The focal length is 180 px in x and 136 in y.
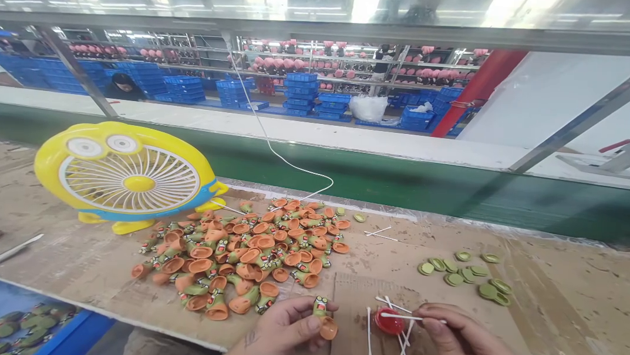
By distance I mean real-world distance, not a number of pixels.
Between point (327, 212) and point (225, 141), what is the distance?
68.1 cm

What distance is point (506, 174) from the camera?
0.84 m

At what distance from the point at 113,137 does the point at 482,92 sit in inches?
85.94

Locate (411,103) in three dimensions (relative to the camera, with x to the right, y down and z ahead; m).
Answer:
(2.456, -2.485, 5.157)

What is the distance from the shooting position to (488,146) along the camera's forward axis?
1.05 m

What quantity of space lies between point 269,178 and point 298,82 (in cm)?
317.5

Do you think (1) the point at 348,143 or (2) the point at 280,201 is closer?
(2) the point at 280,201

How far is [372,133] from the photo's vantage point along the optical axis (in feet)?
3.49

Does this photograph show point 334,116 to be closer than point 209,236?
No

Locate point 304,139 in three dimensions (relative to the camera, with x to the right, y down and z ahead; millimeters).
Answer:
(-56, -241, 921)

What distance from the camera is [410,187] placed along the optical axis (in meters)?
0.67

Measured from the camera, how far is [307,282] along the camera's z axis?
30.6cm

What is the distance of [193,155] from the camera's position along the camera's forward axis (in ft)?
1.19

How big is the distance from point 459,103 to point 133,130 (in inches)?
78.42

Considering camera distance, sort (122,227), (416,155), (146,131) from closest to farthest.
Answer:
(146,131) < (122,227) < (416,155)

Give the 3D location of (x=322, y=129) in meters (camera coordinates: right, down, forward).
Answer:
(0.041, -0.361, 1.100)

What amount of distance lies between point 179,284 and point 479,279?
21.55 inches

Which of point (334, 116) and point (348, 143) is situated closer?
point (348, 143)

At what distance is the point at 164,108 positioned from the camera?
3.983 ft

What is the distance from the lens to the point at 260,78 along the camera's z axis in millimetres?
5080

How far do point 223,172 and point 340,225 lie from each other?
0.45 m

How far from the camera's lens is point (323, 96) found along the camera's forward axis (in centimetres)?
334.4

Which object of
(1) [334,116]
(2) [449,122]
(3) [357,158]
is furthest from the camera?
(1) [334,116]
